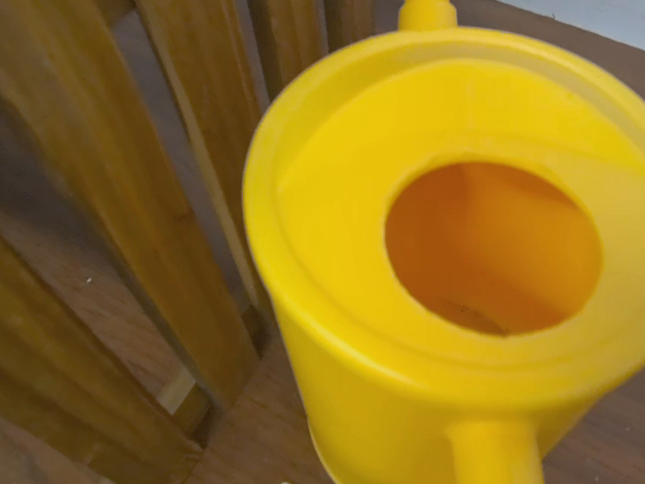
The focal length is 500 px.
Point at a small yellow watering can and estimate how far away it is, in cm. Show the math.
Location: (468, 352)
Opposite edges: (246, 231), (608, 390)
Size in pixels = √((608 - 246)² + (390 - 231)²) = 395 px
Physical size ≈ 7.1 cm
Depth = focal length · physical size / size in pixels = 500 · 7.1 / 395 = 9.0 cm
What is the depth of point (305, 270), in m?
0.094
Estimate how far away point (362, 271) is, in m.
0.095
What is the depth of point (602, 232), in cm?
9.9
